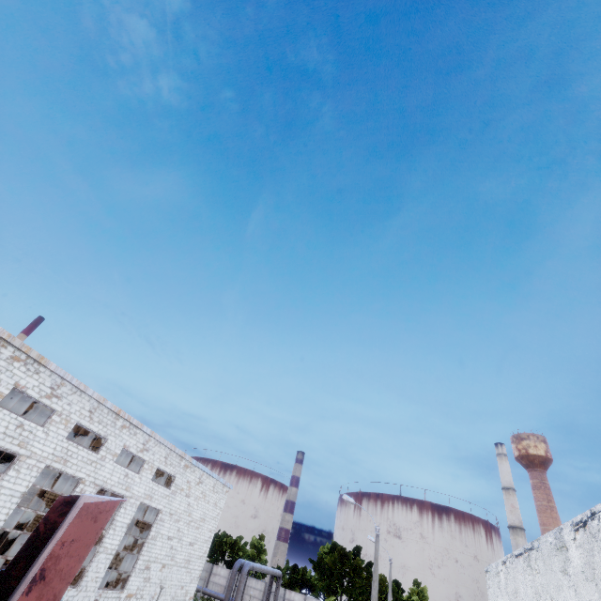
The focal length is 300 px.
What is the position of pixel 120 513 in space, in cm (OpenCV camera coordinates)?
(-1316, 1556, 2198)

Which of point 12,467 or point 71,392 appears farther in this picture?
point 71,392

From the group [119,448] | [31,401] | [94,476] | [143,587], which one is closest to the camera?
[94,476]

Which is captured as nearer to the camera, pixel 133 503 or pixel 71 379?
pixel 71 379

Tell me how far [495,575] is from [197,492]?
26.2m

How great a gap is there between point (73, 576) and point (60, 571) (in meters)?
0.15

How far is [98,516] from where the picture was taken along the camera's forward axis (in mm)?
3523

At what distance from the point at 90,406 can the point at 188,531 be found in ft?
57.7

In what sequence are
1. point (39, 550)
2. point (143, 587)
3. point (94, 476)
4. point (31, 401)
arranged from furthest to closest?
1. point (31, 401)
2. point (143, 587)
3. point (94, 476)
4. point (39, 550)

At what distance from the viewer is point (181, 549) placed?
2780 centimetres

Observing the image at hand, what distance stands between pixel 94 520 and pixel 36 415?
3718 centimetres

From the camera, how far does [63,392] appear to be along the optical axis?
60.4 feet

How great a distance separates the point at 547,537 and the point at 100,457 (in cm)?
2429

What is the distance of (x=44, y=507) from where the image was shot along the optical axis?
90.8 ft

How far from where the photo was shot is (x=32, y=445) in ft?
55.4

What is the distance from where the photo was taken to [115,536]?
21.5 m

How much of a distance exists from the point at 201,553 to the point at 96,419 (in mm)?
20580

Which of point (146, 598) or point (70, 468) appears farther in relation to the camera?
point (146, 598)

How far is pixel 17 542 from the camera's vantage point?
90.3 ft

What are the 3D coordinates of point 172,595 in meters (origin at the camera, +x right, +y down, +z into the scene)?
(-11.36, 26.18, 26.64)

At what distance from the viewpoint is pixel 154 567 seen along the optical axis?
24812 mm

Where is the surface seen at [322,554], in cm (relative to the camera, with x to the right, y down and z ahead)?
(354, 4076, 4822)

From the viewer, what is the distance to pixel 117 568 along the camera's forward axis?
78.9 ft
